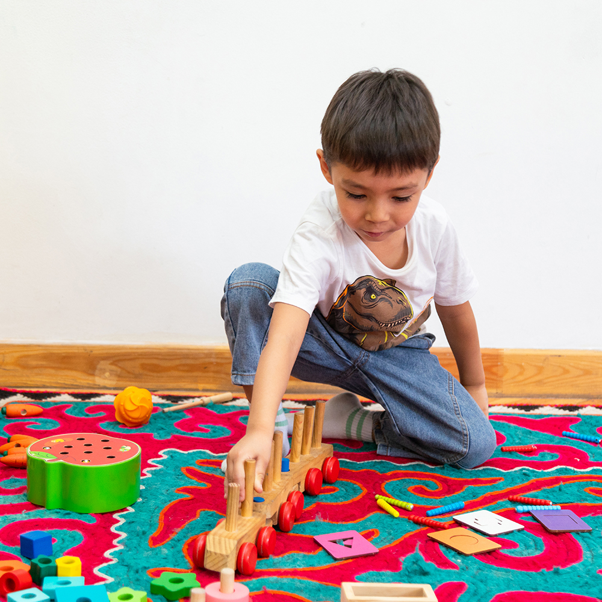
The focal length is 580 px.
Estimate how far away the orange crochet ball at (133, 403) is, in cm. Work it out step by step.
Edge pixels: (133, 386), (133, 426)
Real size ~ 7.3 cm
Apparent size = 426 - 386 = 40 px
Depth = focal length * real size / apparent size = 580 * 7.3 / 40 = 105.8 cm
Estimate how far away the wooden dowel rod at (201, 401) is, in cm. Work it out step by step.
Edge pixels: (162, 409), (232, 395)
Real size ~ 15.0 cm
Apparent size = sqrt((232 - 162)**2 + (409 - 395)**2) = 71 px
Depth = focal length * real size / apparent size = 580 * 15.0 / 71 = 122.5 cm
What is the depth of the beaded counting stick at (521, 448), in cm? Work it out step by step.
Edge pixels: (500, 450), (536, 447)
Real size ~ 6.4 cm
Apparent size = sqrt((536 - 500)**2 + (450 - 447)**2) = 36 px
Depth = focal length * real size / apparent size = 580 * 6.4 / 36 = 103.1 cm
